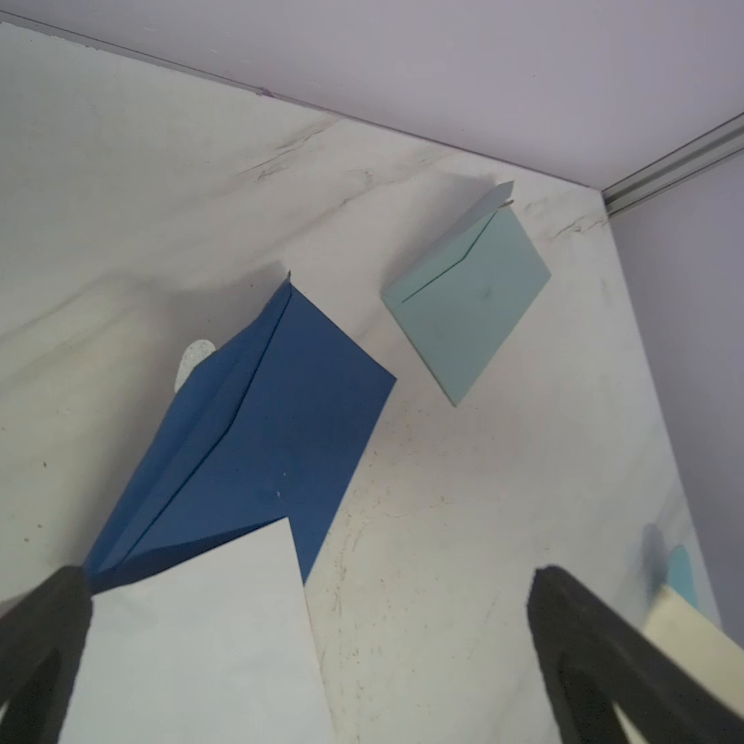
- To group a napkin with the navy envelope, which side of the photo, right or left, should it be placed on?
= left
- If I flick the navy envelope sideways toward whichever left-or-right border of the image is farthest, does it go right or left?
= right
